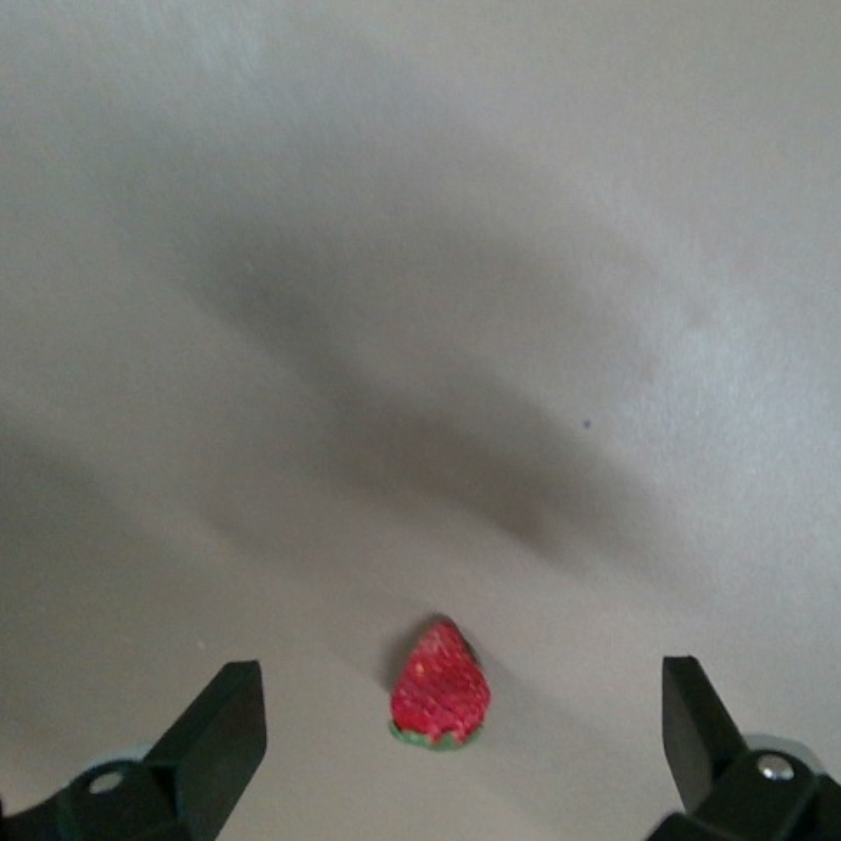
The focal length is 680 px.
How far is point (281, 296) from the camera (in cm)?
20.8
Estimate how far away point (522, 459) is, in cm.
21.2
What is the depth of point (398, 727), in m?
0.21
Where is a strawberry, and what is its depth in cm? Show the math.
Location: (437, 685)
Opposite edges: (419, 744), (467, 643)
Size in the image = √((467 - 419)² + (744 - 643)²) = 112 px
Actual size ≈ 3.3 cm
Distance from the camera = focal length × actual size / size in the image = 680 × 3.3 / 112 = 20.0 cm
